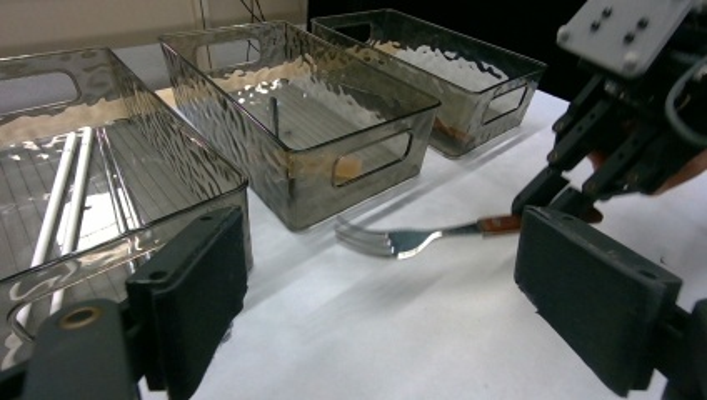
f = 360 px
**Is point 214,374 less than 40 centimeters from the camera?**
yes

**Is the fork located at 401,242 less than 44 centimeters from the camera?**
yes

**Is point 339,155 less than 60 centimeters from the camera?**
yes

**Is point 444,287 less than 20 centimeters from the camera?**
no

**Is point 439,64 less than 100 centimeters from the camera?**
yes

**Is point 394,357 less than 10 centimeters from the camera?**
no

